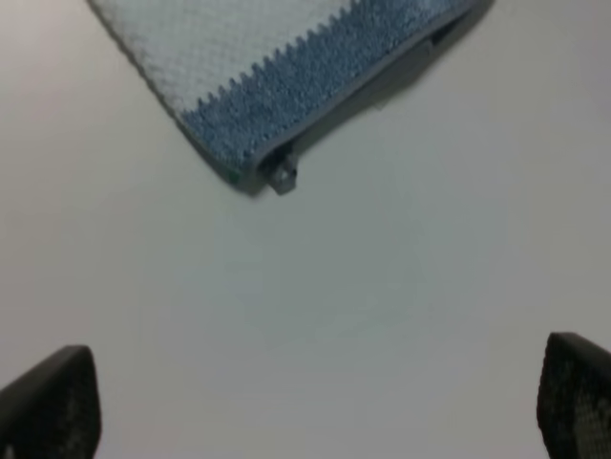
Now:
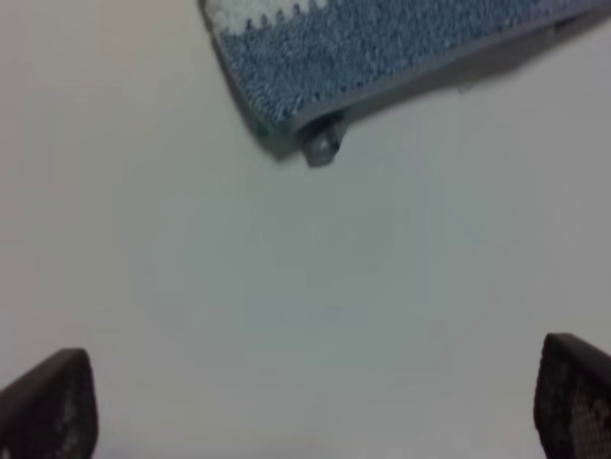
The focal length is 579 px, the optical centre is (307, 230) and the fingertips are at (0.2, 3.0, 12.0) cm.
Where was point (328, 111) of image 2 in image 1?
[278, 144]
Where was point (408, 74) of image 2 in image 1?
[330, 103]
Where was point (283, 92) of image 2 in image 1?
[239, 141]
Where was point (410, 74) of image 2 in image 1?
[332, 103]
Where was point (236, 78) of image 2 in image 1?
[201, 143]
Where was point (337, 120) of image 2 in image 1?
[288, 152]
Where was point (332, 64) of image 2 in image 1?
[271, 113]
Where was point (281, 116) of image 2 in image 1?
[243, 157]
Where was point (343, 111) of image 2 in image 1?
[290, 143]
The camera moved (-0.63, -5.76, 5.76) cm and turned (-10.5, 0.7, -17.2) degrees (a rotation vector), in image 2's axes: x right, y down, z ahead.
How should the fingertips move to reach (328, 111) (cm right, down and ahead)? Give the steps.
Match in image 1: (278, 144)
Lens distortion: small
Corrected for the turn = (278, 144) rotated by (10.5, -0.7, 17.2) degrees = (314, 27)
Shift in y = 27 - 111 = -84 px
Pixels from centre = 27 - 230 = -203 px
Depth = (focal length * move down - pixels from centre * move ahead) / shift = (579 * (-5.76) - (-203) * 5.76) / (-84) = (-3335.04 - (-1169.28)) / (-84) = -2165.76 / (-84) = 25.8 cm
Right of the camera = (x - centre x) * depth / focal length = (328 - 307) * 25.8 / 579 = 0.9 cm
Down from the camera = (y - centre y) * depth / focal length = (111 - 230) * 25.8 / 579 = -5.3 cm
From the fingertips = (right, down, depth) - fingertips = (0.9, -5.3, 25.8) - (0.2, 3.0, 12.0) = (0.7, -8.3, 13.8) cm
Between the fingers? no
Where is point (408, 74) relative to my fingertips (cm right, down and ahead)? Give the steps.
Match in image 1: (330, 103)
Lens distortion: small
Corrected for the turn = (330, 103) rotated by (10.5, -0.7, 17.2) degrees = (379, 0)
Shift in y = 0 - 74 = -74 px
Pixels from centre = 0 - 230 = -230 px
Depth = (focal length * move down - pixels from centre * move ahead) / shift = (579 * (-5.76) - (-230) * 5.76) / (-74) = (-3335.04 - (-1324.8)) / (-74) = -2010.24 / (-74) = 27.2 cm
Right of the camera = (x - centre x) * depth / focal length = (408 - 307) * 27.2 / 579 = 4.7 cm
Down from the camera = (y - centre y) * depth / focal length = (74 - 230) * 27.2 / 579 = -7.3 cm
From the fingertips = (right, down, depth) - fingertips = (4.7, -7.3, 27.2) - (0.2, 3.0, 12.0) = (4.5, -10.3, 15.2) cm
Between the fingers? no
